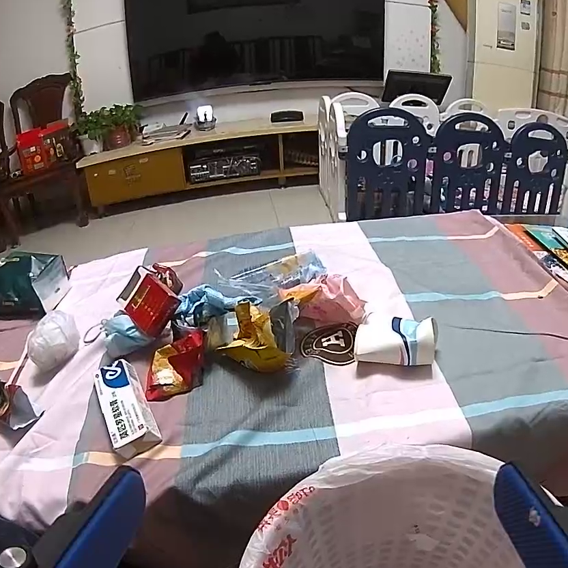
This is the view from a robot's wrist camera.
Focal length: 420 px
distance camera to the white-blue toothpaste box: 39 cm
blue-white playpen fence (x, y): 464,166
plaid-clothed table (x, y): 498,375
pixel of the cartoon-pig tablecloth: cartoon-pig tablecloth not visible
TV position in the image: 252,27
